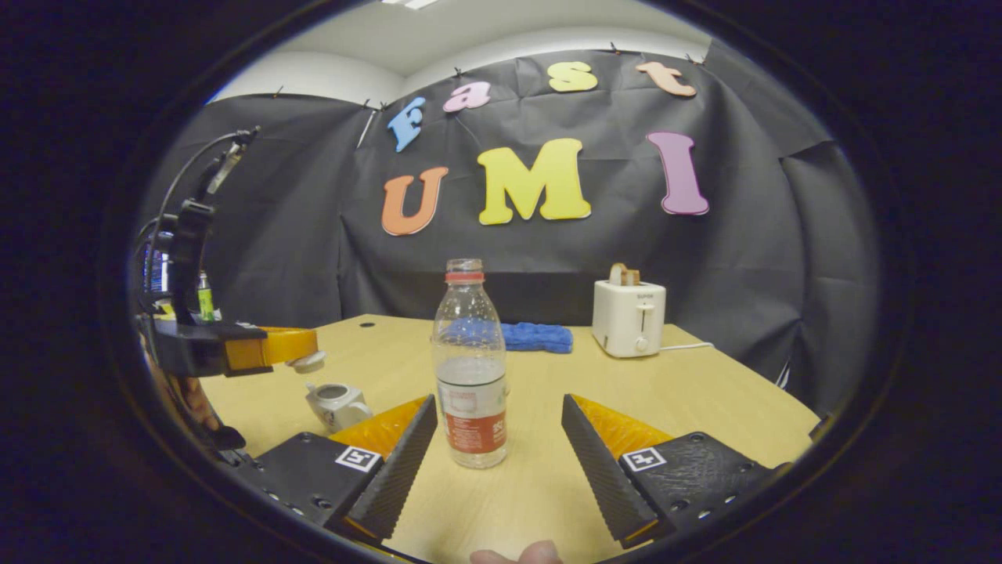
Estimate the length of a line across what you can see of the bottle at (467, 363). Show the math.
True size ≈ 5.5 cm
Endpoints: (433, 365), (504, 361)
Size in the image = √((504 − 433)² + (365 − 361)²) = 71 px
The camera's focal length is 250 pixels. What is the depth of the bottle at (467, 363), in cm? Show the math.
Distance = focal length × true size ÷ size in the image = 250 × 5.5 ÷ 71 = 19.4 cm
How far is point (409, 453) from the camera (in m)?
0.083
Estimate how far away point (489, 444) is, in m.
0.185
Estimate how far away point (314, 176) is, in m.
0.967
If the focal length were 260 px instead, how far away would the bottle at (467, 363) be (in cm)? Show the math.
Distance = focal length × true size ÷ size in the image = 260 × 5.5 ÷ 71 = 20.1 cm
